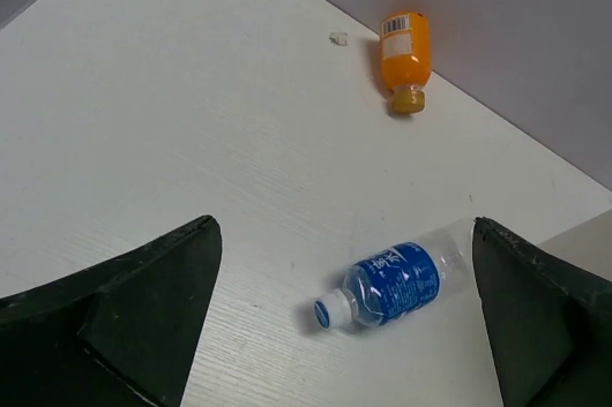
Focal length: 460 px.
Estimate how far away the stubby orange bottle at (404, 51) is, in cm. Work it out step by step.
Actual span: about 12.4 cm
Edge pixels: (403, 13), (408, 113)
Span in pixels = sqrt((408 - 403)^2 + (113 - 13)^2) = 100 px
Distance = focal length * actual span / span in pixels = 460 * 12.4 / 100 = 57.0 cm
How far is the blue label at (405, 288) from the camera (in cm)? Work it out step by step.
Actual span: about 6.1 cm
Edge pixels: (389, 248), (414, 310)
Span in pixels = sqrt((414 - 389)^2 + (310 - 248)^2) = 67 px
Distance = focal length * actual span / span in pixels = 460 * 6.1 / 67 = 41.9 cm
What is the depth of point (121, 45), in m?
0.437
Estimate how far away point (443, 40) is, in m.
0.602
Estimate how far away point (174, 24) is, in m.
0.475
